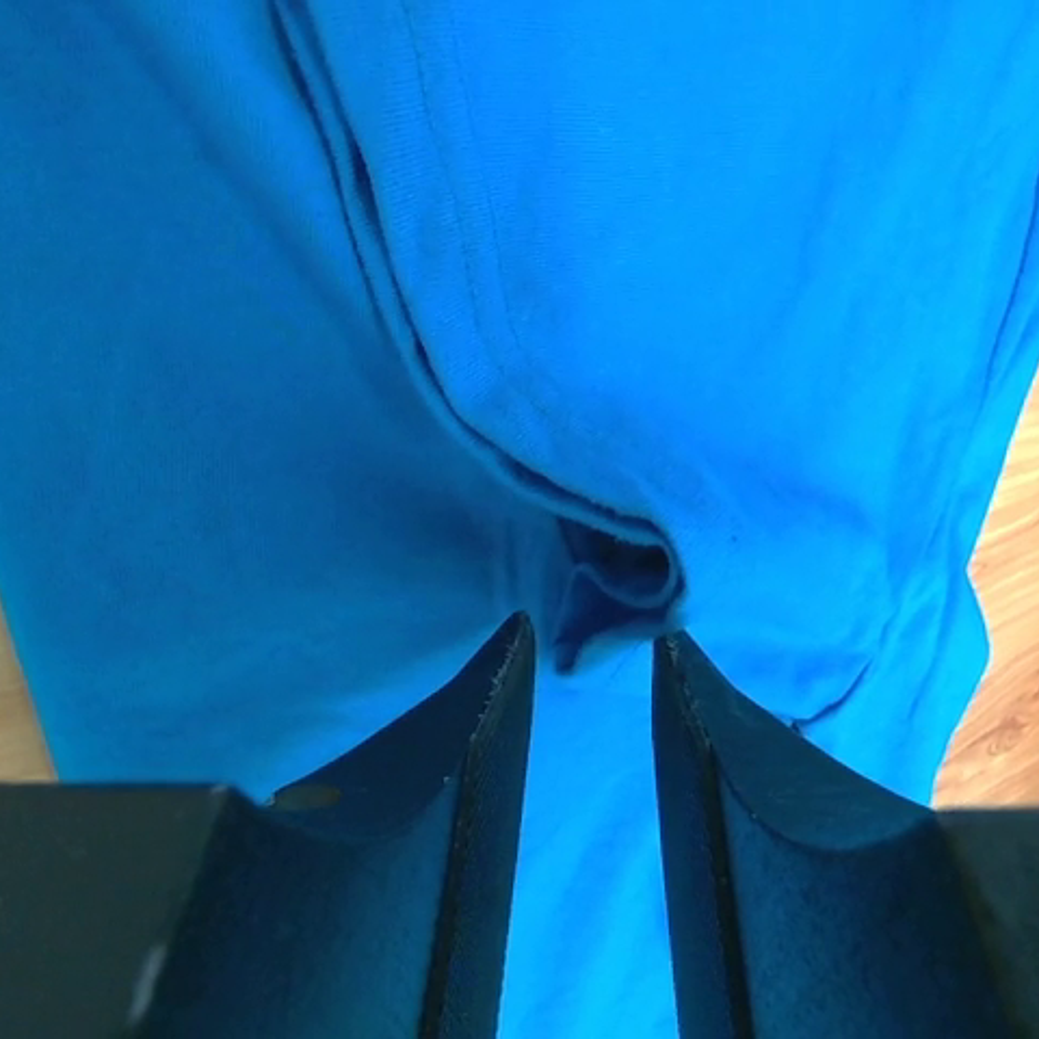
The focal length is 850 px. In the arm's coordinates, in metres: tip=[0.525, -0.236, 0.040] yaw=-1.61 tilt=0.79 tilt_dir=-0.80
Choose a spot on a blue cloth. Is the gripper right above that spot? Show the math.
Blue cloth: at (362, 330)
Spot straight below the gripper: (542, 609)
Offset right in the image ~ -0.031 m
Offset up in the image ~ 0.055 m
Image right, in the arm's axes = (cos(yaw), sin(yaw)) = (cos(-1.61), sin(-1.61)) = (-0.039, -0.999)
Image up, in the arm's axes = (-sin(yaw), cos(yaw)) = (0.999, -0.039)
Move = offset right * image right + offset up * image up = -0.031 * (-0.039, -0.999) + 0.055 * (0.999, -0.039) = (0.056, 0.029) m
Goal = tip + move = (0.525, -0.236) + (0.056, 0.029) = (0.581, -0.207) m
Distance to move = sqrt(0.056**2 + 0.029**2) = 0.063 m
Lined up (within 0.02 m)? 0.063 >= 0.02, so no
